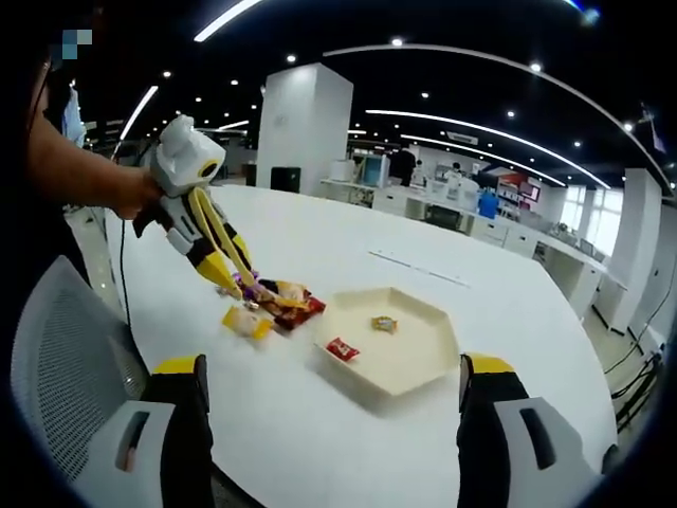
Give an estimate of the distance between the spot at pixel column 181, row 229 and the spot at pixel column 270, row 118. Measure in centimeters. A rough figure will do.
About 349 centimeters
56 centimeters — is the spot at pixel column 416, row 222 closer than that to the camera?
Nope
What depth would a depth sensor at the camera report for the spot at pixel column 504, row 163 in centimeters? A rough figure will do.
About 462 centimeters
The spot at pixel column 270, row 118 is less than 200 centimeters from camera, true?
Nope
What's the distance to the spot at pixel column 181, row 229 from the camera position in centimeters? A rough figure will do.
About 20 centimeters
Which of the spot at pixel column 421, row 143 and the spot at pixel column 501, row 356 is the camera farther from?
The spot at pixel column 421, row 143
Camera-to-spot at pixel column 404, row 381 range in centimeters? A rough figure will do.
About 24 centimeters
